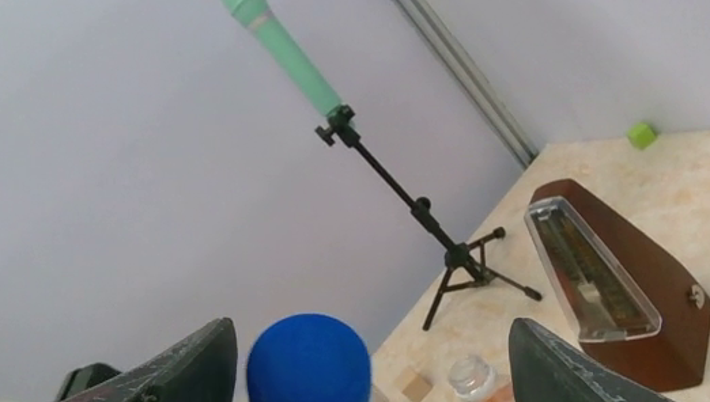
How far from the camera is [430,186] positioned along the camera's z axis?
3.177 ft

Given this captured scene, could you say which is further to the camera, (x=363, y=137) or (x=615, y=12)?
(x=363, y=137)

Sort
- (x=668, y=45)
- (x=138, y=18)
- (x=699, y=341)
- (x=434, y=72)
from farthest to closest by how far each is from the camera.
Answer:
1. (x=434, y=72)
2. (x=138, y=18)
3. (x=668, y=45)
4. (x=699, y=341)

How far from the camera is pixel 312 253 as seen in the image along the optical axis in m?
0.894

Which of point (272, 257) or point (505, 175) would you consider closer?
point (272, 257)

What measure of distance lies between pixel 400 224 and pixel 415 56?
270 mm

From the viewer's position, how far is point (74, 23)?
77.2 centimetres

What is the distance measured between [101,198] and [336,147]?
1.099 feet

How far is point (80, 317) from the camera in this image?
2.543 ft

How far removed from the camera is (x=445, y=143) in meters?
0.977

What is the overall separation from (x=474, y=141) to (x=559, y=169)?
159mm

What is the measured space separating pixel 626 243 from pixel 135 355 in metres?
0.641

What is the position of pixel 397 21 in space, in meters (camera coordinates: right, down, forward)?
(0.068, -0.280, 0.942)

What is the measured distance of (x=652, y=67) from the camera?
28.09 inches

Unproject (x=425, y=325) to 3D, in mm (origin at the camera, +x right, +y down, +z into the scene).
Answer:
(99, 176, 818)

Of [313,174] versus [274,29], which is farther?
[313,174]

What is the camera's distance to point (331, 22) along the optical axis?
2.957 ft

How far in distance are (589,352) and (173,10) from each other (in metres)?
0.670

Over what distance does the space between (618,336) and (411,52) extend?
60.1cm

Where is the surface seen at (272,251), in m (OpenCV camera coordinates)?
(-0.120, 0.076, 0.871)

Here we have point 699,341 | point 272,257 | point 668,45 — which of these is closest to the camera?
point 699,341

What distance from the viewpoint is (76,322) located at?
0.773 m

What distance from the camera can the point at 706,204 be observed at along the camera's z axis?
2.029 feet
